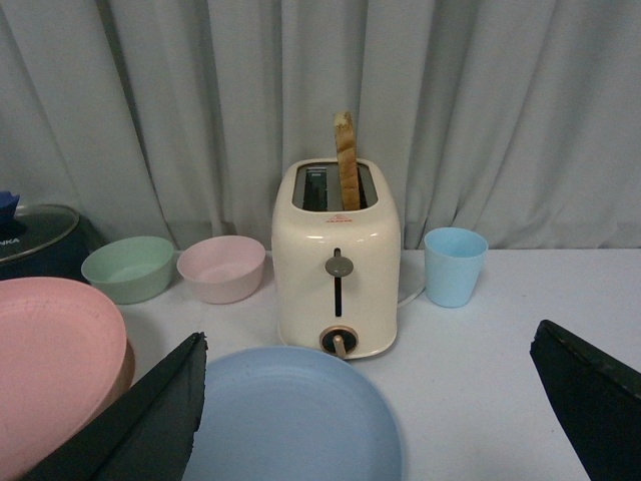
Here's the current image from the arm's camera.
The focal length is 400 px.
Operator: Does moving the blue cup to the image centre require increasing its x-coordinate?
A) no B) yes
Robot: A)
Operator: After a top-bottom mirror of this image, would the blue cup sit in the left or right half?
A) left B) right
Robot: B)
